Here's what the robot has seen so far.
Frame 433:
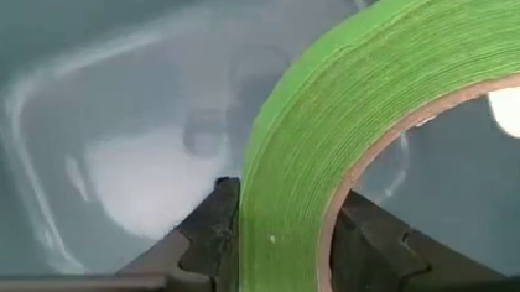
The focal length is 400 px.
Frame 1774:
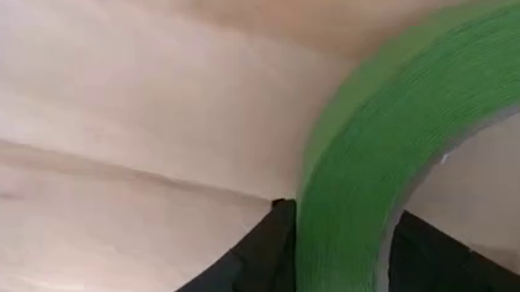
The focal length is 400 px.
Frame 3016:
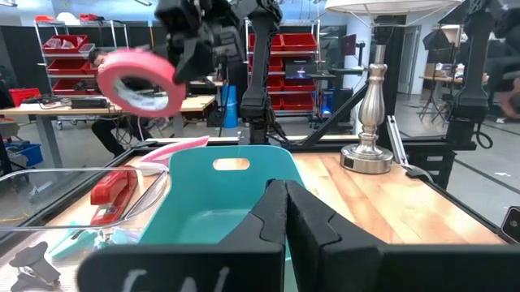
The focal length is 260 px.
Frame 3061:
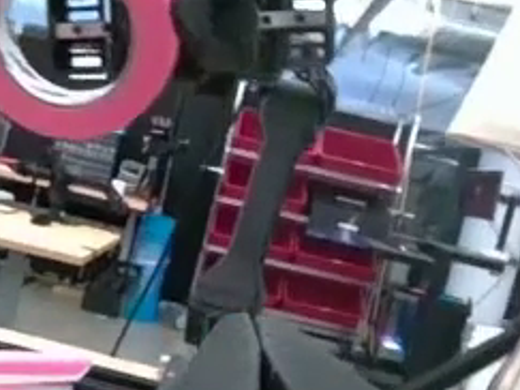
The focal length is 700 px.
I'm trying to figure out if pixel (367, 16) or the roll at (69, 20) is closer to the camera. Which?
The roll at (69, 20).
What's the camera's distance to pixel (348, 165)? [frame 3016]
0.658 m.
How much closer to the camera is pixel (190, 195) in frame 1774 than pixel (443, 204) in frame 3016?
0.365 m.
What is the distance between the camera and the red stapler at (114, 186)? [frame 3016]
0.469 m.
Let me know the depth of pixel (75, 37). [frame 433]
0.225 m.
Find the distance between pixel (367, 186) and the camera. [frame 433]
0.248 m.
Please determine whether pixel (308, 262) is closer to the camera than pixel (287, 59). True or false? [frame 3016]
True.
